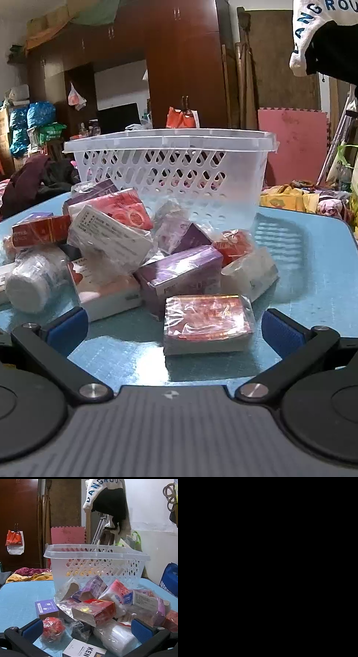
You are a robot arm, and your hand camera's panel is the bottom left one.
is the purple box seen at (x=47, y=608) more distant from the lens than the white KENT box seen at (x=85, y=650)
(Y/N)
Y
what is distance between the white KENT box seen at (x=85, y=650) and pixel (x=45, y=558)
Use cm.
257.8 centimeters
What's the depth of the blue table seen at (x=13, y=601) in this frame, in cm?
32.1 centimeters
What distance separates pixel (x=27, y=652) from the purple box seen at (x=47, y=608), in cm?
18.4 centimeters
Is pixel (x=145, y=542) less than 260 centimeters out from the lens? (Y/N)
Y
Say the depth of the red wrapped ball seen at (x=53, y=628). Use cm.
19.9 centimeters
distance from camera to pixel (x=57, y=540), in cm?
280.7 centimeters
